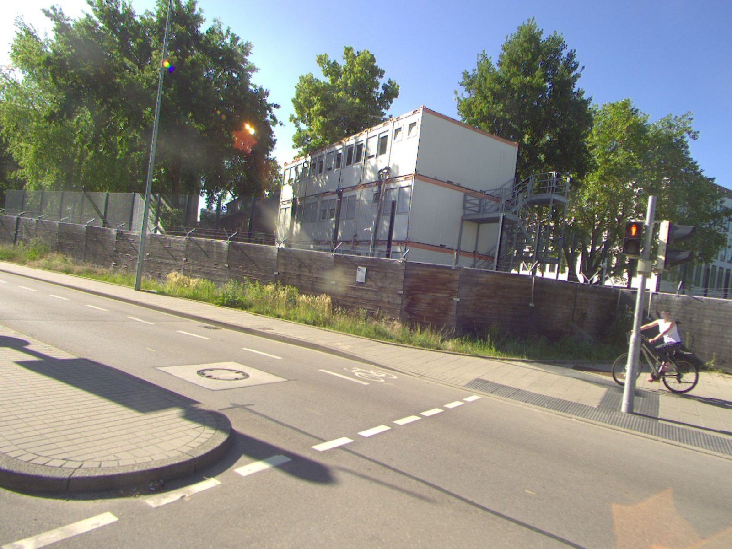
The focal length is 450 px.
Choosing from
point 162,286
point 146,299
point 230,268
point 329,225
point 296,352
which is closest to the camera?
point 296,352

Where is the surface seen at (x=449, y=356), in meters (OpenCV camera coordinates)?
(1.92, 1.80, 10.24)

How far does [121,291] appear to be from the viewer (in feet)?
51.1

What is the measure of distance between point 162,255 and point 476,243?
541 inches

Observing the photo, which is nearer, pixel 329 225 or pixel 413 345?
pixel 413 345

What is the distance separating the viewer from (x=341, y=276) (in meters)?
13.6

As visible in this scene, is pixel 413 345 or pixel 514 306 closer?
pixel 413 345

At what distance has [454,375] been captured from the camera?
851 centimetres

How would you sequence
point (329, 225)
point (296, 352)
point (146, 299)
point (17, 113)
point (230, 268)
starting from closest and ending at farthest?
point (296, 352) < point (146, 299) < point (230, 268) < point (329, 225) < point (17, 113)

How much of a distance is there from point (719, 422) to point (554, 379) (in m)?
2.74

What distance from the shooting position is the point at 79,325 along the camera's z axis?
888 centimetres

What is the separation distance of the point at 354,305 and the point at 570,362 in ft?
19.9

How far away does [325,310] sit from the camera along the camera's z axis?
13497 mm

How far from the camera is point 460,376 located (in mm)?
8496

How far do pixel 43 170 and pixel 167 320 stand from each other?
149 feet

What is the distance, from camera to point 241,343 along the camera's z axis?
9236mm

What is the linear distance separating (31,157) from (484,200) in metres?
43.1

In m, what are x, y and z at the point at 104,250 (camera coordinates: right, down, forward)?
(-11.84, -1.01, 21.18)

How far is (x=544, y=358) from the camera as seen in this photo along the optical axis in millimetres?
11110

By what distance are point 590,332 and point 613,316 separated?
1.40m

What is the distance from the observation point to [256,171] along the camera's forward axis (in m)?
28.9

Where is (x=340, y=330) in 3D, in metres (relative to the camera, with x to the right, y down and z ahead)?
(-0.69, 1.46, 12.24)
